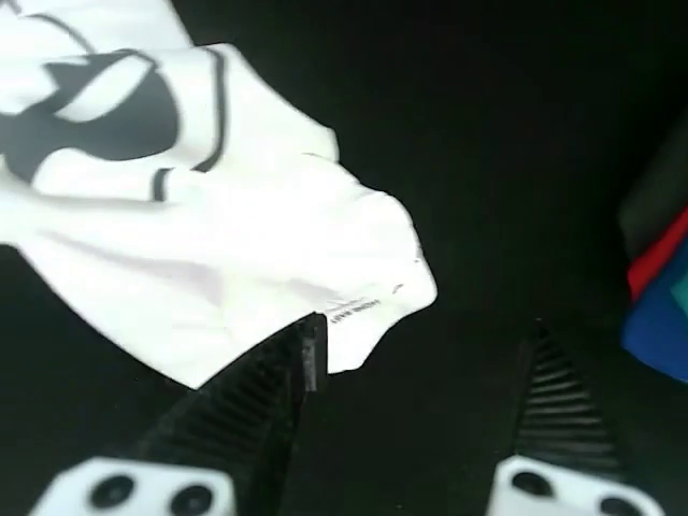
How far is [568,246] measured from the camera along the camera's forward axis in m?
0.226

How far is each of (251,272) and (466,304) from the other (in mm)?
103

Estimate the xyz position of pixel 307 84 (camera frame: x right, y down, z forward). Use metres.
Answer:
(-0.013, -0.070, 0.206)

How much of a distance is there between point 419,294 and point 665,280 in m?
0.099

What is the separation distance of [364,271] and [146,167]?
108 millimetres

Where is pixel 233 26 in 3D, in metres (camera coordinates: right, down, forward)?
(-0.043, -0.092, 0.201)

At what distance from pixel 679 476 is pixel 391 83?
0.848ft

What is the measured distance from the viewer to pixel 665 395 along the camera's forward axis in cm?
24.8

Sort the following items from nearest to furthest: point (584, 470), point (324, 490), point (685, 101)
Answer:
1. point (584, 470)
2. point (685, 101)
3. point (324, 490)

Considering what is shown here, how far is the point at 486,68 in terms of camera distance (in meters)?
0.204

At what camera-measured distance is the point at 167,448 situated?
0.273ft

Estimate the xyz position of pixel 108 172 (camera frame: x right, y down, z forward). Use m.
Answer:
(-0.102, -0.035, 0.217)

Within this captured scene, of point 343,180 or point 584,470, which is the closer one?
point 584,470

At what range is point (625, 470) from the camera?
0.253 feet

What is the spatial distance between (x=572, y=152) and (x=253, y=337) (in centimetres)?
16.8

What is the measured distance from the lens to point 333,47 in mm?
202

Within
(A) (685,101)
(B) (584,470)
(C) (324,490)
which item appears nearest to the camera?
(B) (584,470)

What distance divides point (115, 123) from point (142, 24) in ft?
0.139

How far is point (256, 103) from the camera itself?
0.209 metres

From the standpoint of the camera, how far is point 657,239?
208 mm

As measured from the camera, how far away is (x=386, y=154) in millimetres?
215
